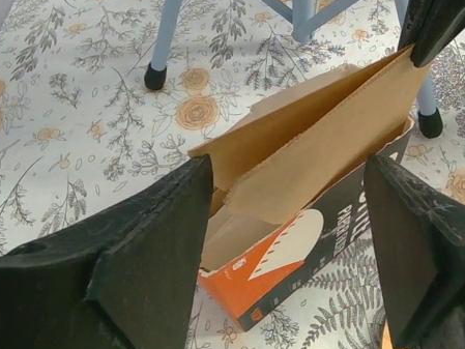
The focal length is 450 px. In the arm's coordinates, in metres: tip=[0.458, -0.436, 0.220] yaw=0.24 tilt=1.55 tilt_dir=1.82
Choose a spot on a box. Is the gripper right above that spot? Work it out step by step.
Box: pixel (289, 208)
Going straight down, the gripper lands at: (307, 319)
Error right in the image ~ -0.003 m
Error up in the image ~ 0.012 m
Image right, in the arm's axes = (cos(yaw), sin(yaw)) = (cos(0.24), sin(0.24)) = (0.971, 0.238)
Image up, in the arm's axes = (-sin(yaw), cos(yaw)) = (-0.238, 0.971)
Move = error right * image right + error up * image up = -0.003 * (0.971, 0.238) + 0.012 * (-0.238, 0.971) = (-0.006, 0.011) m
Target = tip + move = (0.458, -0.436) + (-0.006, 0.011) = (0.452, -0.425) m
Distance to move = sqrt((-0.006)**2 + 0.011**2) = 0.013 m
Lined up (within 0.02 m)? 0.013 < 0.02, so yes
